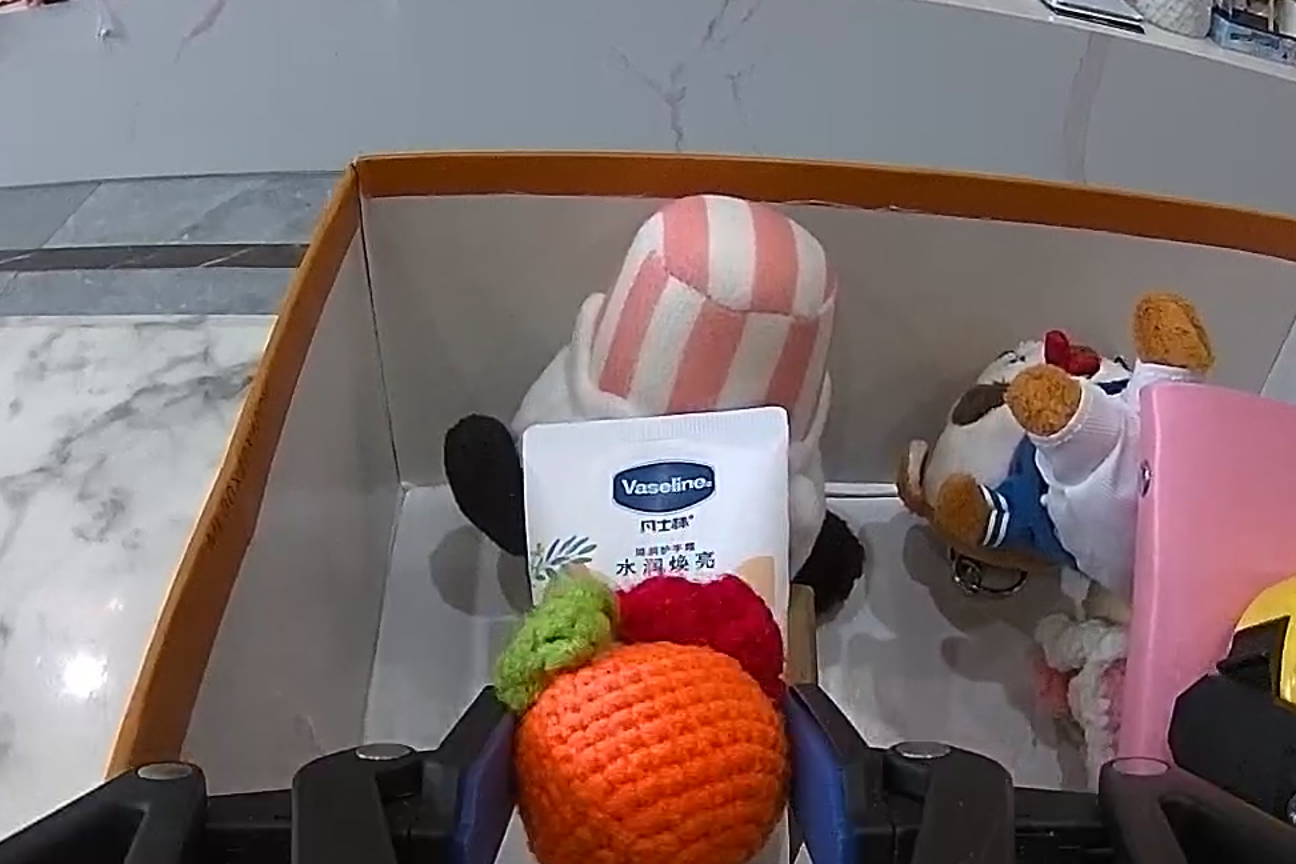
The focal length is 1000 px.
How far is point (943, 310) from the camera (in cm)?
25.1
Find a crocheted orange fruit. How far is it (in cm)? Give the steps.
Location: (650, 759)
Opposite edges: (515, 743), (785, 756)
Apparent size = sqrt((785 - 515)**2 + (756 - 743)**2) = 270 px
True size ~ 3.4 cm
Distance from the camera = focal length * true size / apparent size = 1000 * 3.4 / 270 = 12.6 cm
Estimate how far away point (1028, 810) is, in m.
0.091
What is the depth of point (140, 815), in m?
0.081
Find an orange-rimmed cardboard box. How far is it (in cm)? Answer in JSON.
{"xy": [338, 608], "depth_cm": 20.9}
